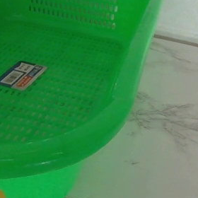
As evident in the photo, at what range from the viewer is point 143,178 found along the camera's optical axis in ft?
0.743

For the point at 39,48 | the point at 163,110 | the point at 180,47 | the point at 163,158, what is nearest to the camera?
the point at 163,158

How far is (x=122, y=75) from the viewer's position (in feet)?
0.573

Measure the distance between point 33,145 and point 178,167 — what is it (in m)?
0.157

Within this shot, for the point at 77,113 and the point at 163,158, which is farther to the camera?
the point at 77,113

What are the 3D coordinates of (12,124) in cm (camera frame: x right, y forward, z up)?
(-7.8, 26.7, -2.4)

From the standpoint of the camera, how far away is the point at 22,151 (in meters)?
0.118

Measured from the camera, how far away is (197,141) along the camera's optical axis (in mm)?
264

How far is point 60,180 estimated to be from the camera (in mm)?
172

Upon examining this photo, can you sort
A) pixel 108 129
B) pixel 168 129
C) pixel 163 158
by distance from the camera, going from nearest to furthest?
pixel 108 129, pixel 163 158, pixel 168 129

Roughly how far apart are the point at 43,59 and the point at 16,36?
0.069 metres

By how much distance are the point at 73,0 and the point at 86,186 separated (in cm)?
30.3

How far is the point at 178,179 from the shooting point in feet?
0.743

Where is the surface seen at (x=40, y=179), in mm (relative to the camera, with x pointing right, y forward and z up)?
(-32, 157, -45)

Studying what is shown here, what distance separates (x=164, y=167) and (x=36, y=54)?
22.1 cm

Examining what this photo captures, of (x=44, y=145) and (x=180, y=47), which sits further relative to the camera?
(x=180, y=47)

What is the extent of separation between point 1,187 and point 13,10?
0.346 m

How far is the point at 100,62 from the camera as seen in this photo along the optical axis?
0.367m

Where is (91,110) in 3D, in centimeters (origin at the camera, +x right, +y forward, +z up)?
(-0.7, 29.0, -1.2)

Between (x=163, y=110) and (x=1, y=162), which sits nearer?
(x=1, y=162)

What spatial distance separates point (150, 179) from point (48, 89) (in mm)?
150

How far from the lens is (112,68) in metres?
0.359

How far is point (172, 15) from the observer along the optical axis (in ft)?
1.475
